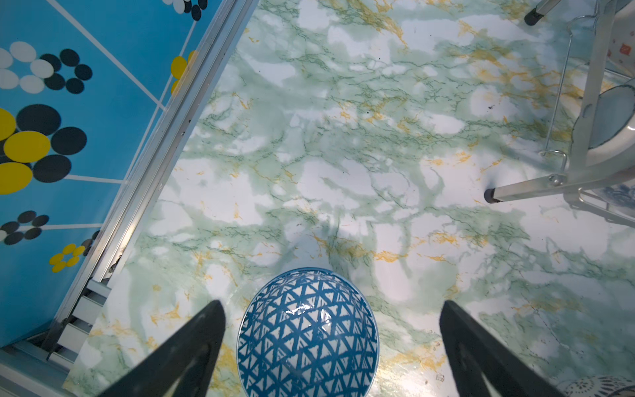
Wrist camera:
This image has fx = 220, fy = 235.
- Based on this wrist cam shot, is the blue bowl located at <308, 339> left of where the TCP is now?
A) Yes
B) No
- A
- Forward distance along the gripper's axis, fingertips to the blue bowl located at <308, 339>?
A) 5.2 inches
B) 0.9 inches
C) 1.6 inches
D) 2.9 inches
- D
